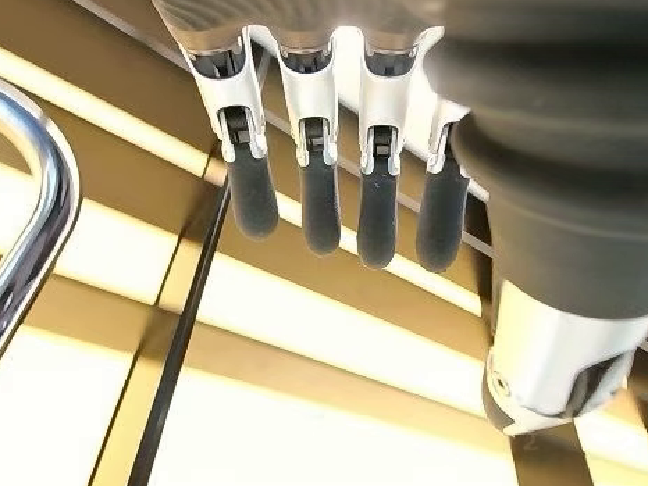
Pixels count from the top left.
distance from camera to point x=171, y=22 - 0.105 meters
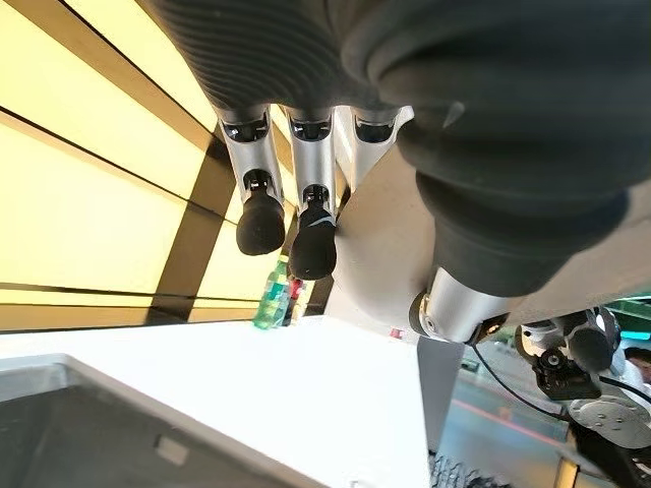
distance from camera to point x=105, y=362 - 0.469 meters
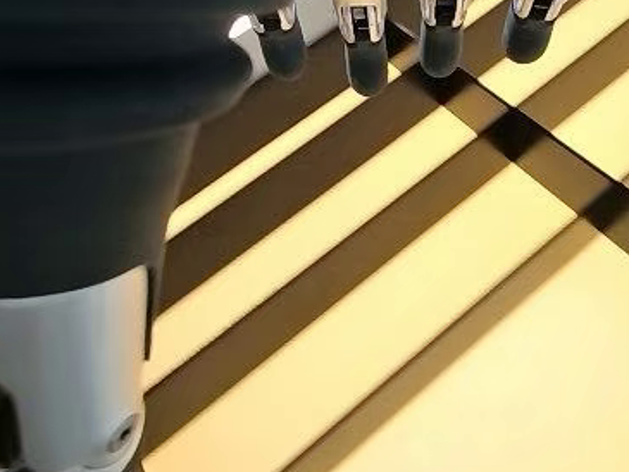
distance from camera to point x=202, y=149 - 0.883 meters
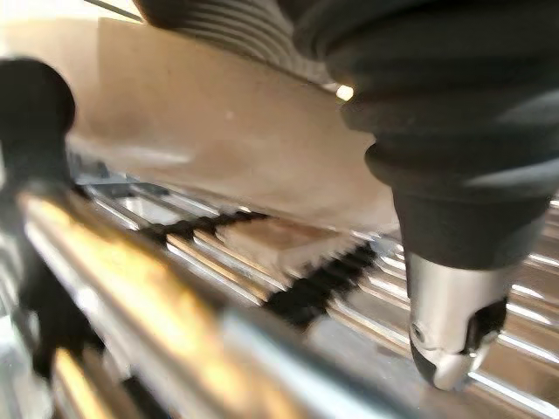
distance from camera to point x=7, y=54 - 0.075 meters
